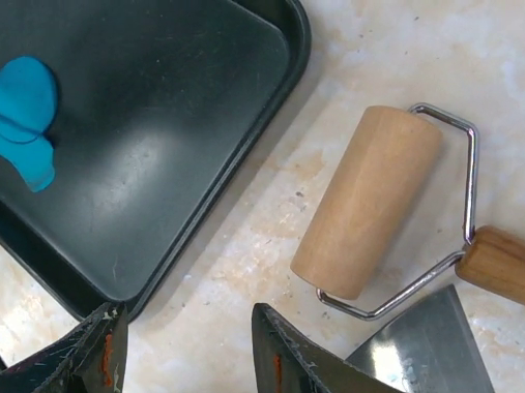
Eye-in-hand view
from the camera's view, the black tray at (x=178, y=69) is, relative to the wooden roller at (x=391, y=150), on the left.
In image terms, the vertical direction the wooden roller must move to reach the black tray at (x=178, y=69) is up.
